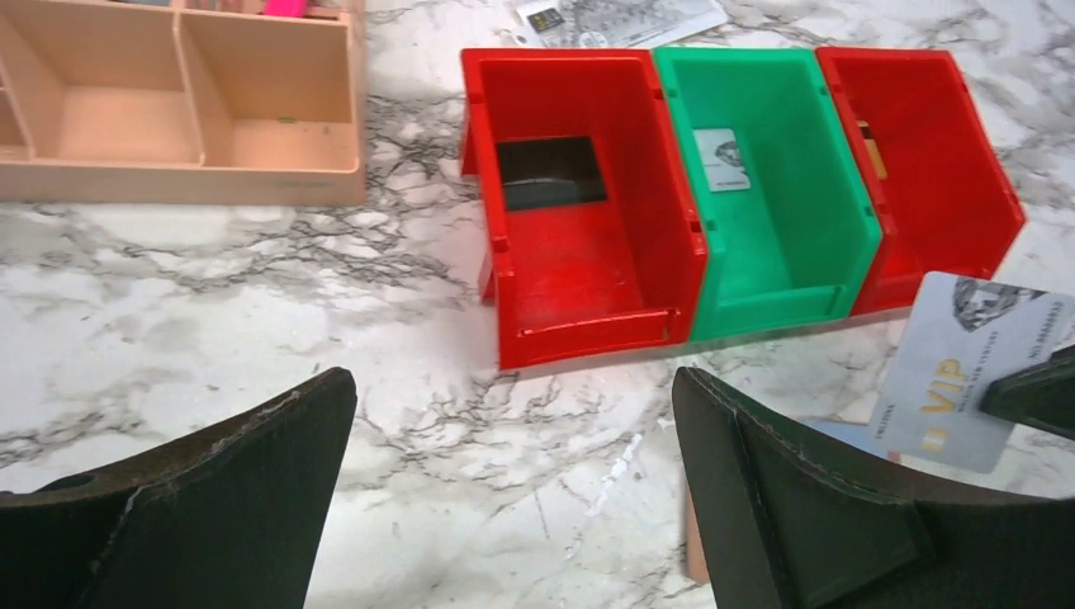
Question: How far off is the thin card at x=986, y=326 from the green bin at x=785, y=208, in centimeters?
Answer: 19.3 cm.

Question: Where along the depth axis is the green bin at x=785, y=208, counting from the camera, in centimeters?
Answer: 40.0 cm.

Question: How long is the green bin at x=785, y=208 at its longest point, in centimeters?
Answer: 18.4 cm.

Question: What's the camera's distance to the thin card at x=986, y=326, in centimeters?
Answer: 22.5 cm.

